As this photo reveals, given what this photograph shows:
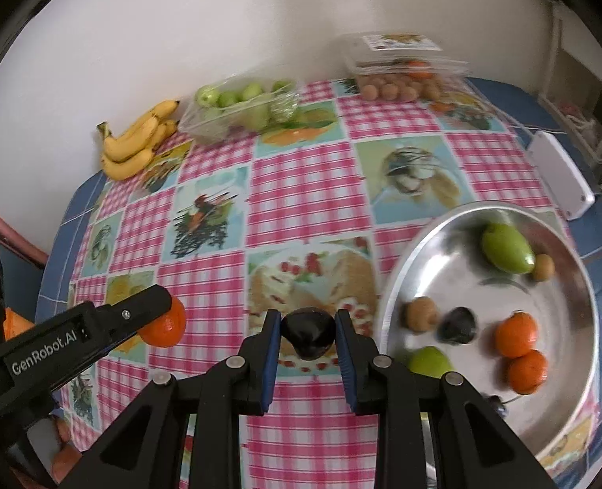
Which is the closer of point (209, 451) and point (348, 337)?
point (209, 451)

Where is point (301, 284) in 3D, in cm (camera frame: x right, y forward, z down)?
(0.0, 20.3, 3.4)

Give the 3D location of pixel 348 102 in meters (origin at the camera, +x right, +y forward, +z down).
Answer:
(0.070, 0.313, -0.213)

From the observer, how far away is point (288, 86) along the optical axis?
269 mm

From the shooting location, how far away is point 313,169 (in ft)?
0.844

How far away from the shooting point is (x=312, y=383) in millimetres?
163

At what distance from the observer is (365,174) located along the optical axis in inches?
9.41

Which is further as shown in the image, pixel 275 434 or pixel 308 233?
pixel 308 233

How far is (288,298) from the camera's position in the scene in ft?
0.657

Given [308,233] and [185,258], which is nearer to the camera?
[308,233]

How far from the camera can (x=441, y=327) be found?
0.495ft

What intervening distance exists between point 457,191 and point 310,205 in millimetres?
154

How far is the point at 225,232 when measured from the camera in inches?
9.84

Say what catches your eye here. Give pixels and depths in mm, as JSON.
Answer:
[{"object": "silver tray", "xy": [389, 299], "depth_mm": 149}, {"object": "mandarin", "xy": [166, 327], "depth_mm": 127}]

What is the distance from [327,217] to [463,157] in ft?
0.587

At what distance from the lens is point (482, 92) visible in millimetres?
273

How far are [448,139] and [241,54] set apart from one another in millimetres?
354

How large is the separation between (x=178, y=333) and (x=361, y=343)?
0.114 metres
